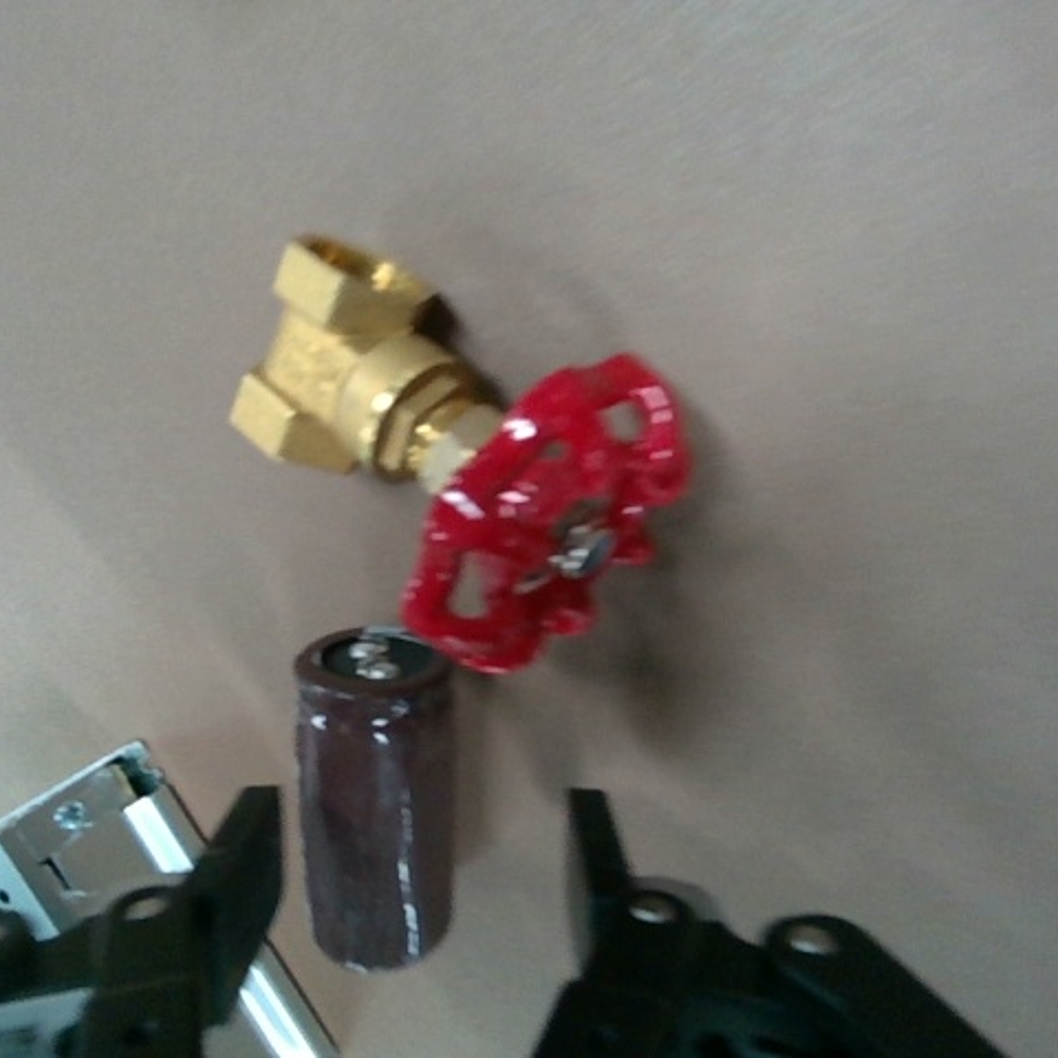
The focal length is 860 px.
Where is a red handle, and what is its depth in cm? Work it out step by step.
Location: (547, 505)
Edges: (441, 646), (664, 385)
Size in pixels = √((664 − 441)² + (646 − 385)²) = 343 px
Actual size ≈ 4.6 cm
Depth = focal length × actual size ÷ size in pixels = 860 × 4.6 ÷ 343 = 11.5 cm
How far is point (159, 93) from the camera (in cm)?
16.1
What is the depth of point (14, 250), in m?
0.186
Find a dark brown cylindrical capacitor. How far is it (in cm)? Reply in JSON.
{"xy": [375, 695], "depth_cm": 14.7}
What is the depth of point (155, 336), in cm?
17.7
